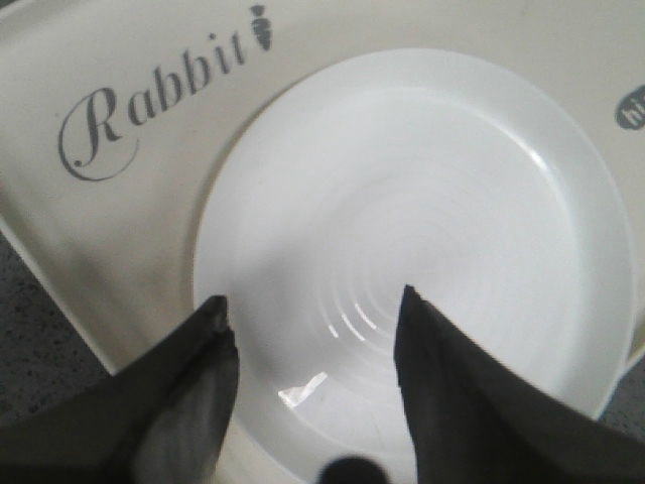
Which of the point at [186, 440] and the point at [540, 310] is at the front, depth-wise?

point at [186, 440]

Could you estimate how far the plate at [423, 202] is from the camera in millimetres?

214

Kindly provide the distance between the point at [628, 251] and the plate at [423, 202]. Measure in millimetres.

90

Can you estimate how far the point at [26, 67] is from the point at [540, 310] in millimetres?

232

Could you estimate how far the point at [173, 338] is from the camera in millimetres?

94

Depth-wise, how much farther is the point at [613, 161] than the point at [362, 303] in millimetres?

38

